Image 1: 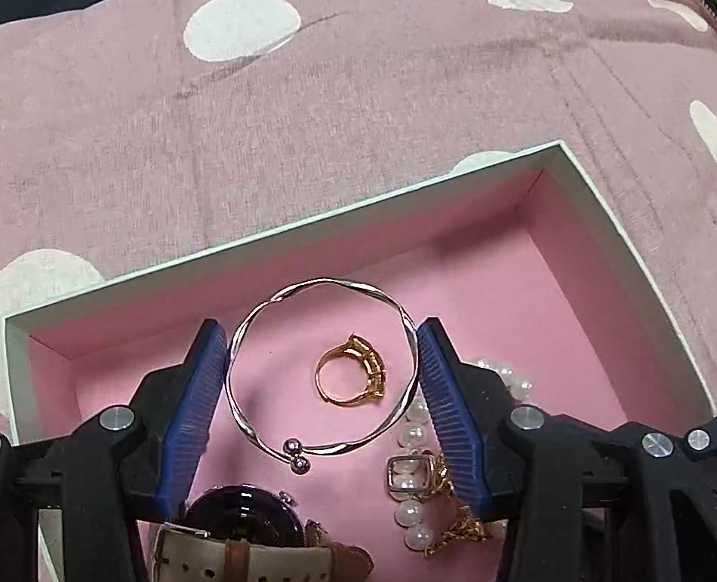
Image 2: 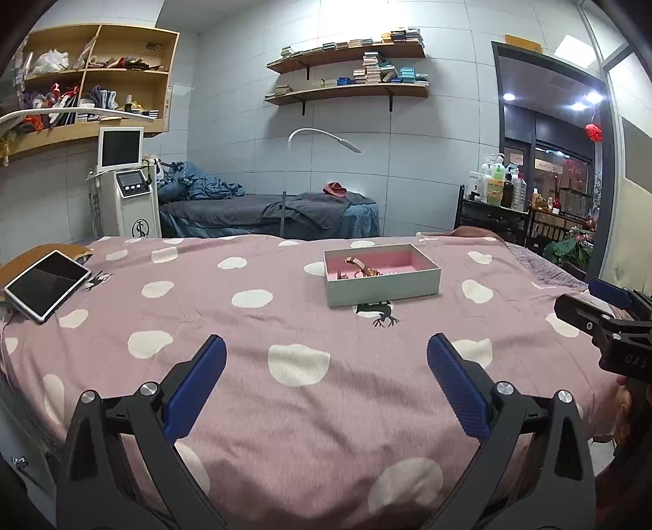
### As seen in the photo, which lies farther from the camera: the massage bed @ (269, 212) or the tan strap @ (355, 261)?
massage bed

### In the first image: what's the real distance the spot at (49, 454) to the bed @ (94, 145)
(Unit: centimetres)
15.8

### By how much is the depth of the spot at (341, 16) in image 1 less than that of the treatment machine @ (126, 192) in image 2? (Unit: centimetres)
81.9

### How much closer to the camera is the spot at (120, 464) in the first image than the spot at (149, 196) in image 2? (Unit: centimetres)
116.0

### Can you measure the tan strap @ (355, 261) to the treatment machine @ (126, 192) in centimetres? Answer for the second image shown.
139.3

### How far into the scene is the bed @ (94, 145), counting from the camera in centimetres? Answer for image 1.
17.9

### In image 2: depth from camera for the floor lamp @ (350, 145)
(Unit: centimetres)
125.7

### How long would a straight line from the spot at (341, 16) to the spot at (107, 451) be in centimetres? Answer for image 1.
25.4

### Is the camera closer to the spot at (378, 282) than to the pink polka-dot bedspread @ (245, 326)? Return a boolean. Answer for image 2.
False

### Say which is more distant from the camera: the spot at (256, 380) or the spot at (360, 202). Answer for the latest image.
spot at (360, 202)

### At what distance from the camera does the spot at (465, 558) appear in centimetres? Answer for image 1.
14.3

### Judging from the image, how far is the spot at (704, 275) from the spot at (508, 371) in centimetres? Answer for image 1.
13.2

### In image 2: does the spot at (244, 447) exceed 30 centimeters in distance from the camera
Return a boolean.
False

